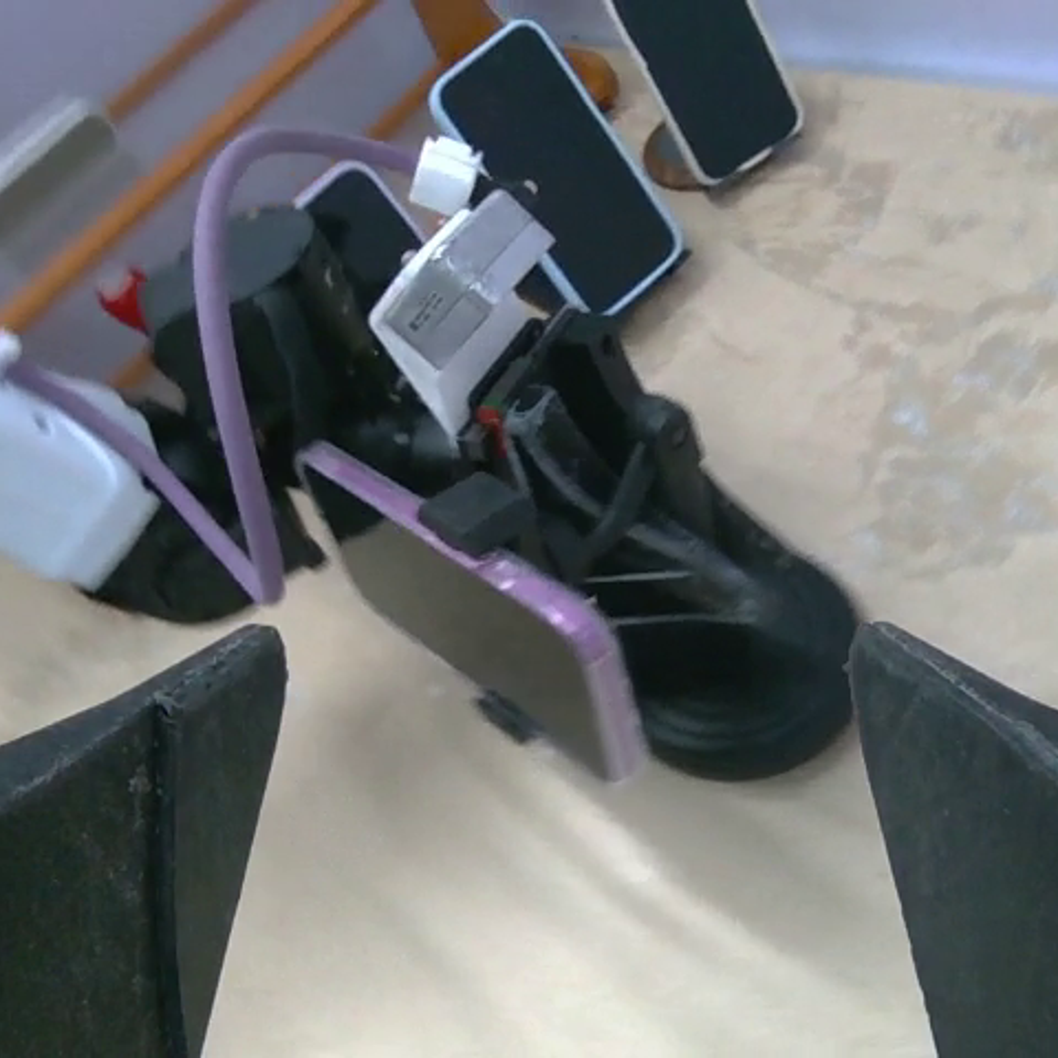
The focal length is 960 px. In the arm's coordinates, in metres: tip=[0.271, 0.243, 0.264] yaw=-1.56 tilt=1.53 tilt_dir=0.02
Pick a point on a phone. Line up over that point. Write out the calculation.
Phone: pixel (510, 104)
Spot straight below the gripper: (837, 981)
Error right in the picture ≈ -0.081 m
Error up in the picture ≈ 0.404 m
Picture right, in the arm's axes = (cos(yaw), sin(yaw)) = (cos(-1.56), sin(-1.56)) = (0.011, -1.000)
Picture up, in the arm's axes = (-sin(yaw), cos(yaw)) = (1.000, 0.011)
Move = error right * picture right + error up * picture up = -0.081 * (0.011, -1.000) + 0.404 * (1.000, 0.011) = (0.403, 0.085) m
New position = tip + move = (0.271, 0.243) + (0.403, 0.085) = (0.674, 0.328) m
Length of the move = sqrt(0.403^2 + 0.085^2) = 0.412 m
Already lined up (within 0.02 m)? 0.412 >= 0.02, so no
